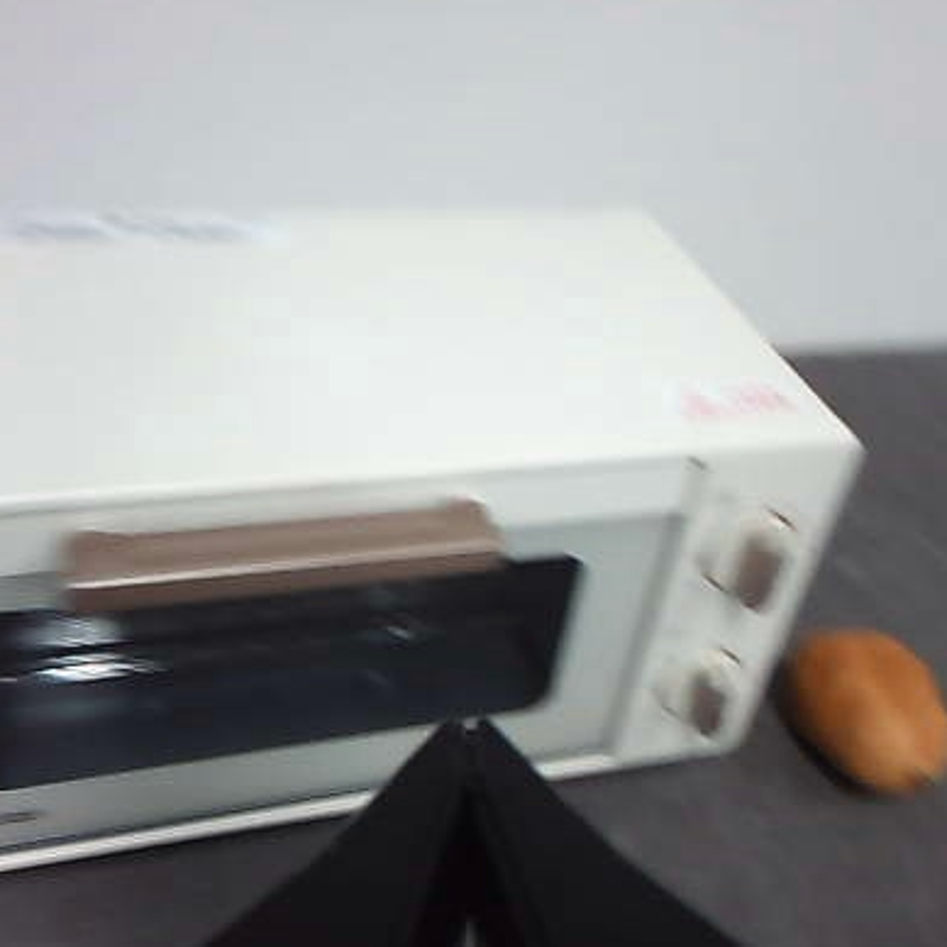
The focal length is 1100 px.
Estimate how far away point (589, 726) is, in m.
0.483
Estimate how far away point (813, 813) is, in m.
0.530
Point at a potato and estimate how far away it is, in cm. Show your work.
Pixel: (872, 713)
Opposite edges: (801, 647), (946, 771)
Apparent size = sqrt((946 - 801)**2 + (771 - 647)**2) = 191 px
Physical size ~ 8.9 cm
Depth = focal length * physical size / apparent size = 1100 * 8.9 / 191 = 51.3 cm
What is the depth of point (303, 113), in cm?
69.4
